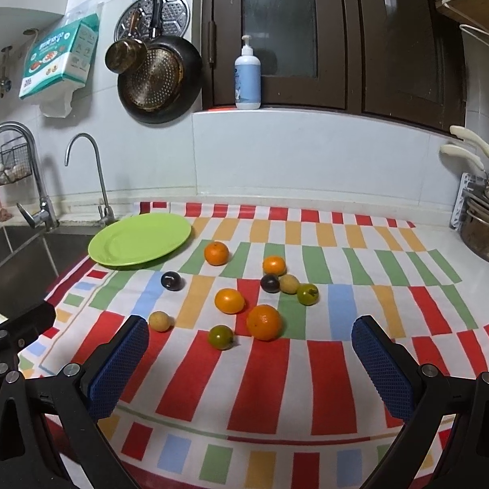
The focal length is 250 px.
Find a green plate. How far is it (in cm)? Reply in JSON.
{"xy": [143, 238], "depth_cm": 48.1}
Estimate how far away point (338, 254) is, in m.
0.43
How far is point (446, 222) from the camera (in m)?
0.54
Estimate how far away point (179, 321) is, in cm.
29.3
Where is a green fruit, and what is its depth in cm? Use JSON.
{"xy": [221, 335], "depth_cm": 25.1}
